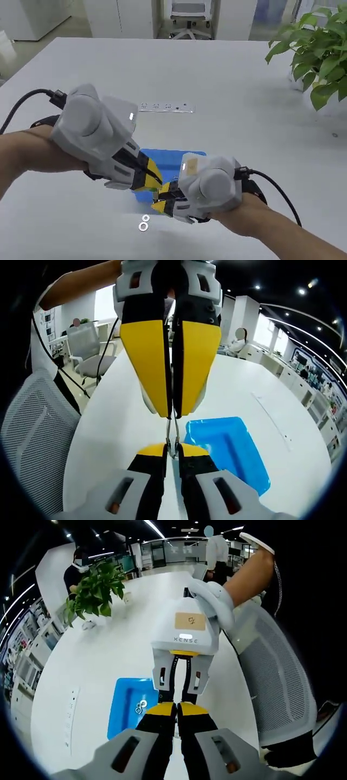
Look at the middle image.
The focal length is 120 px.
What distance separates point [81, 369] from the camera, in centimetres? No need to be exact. About 87 centimetres.
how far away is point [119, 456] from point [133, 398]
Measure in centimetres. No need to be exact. About 16 centimetres.
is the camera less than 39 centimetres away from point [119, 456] Yes.
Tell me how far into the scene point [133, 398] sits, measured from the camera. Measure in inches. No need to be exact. About 11 inches.
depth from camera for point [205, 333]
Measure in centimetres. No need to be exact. About 5 centimetres.
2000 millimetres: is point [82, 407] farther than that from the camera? No.
